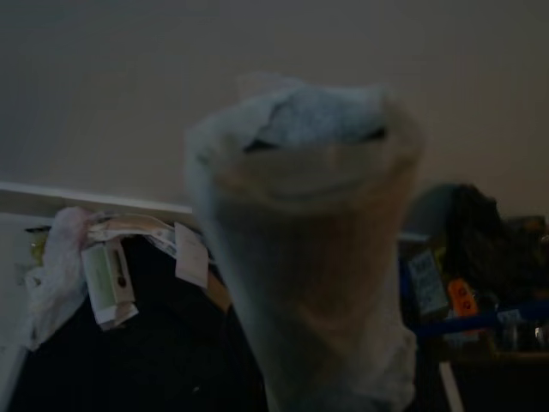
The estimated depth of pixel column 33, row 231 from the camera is 48.3 cm.
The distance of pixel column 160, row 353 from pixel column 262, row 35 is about 40.9 cm.
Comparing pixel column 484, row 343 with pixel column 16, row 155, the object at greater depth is pixel column 484, row 343.
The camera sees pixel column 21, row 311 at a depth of 43.2 cm.
